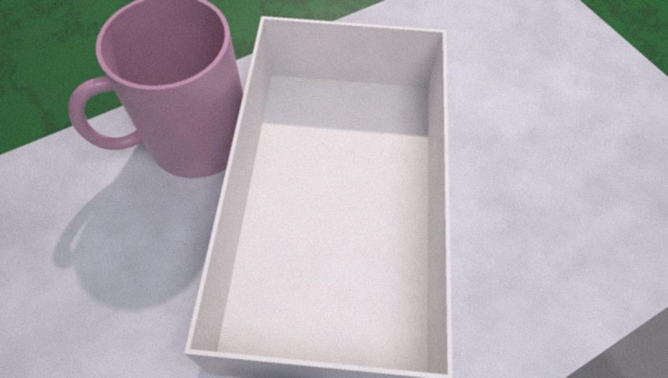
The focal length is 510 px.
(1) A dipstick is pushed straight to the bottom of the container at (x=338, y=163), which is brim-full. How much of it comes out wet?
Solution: 6.7 cm
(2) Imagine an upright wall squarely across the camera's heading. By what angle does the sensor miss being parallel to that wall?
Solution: 61 deg
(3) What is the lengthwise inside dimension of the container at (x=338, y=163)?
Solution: 25.9 cm
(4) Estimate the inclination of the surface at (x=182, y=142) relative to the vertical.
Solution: 0 deg
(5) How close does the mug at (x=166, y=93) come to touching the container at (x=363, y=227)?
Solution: 0.6 cm
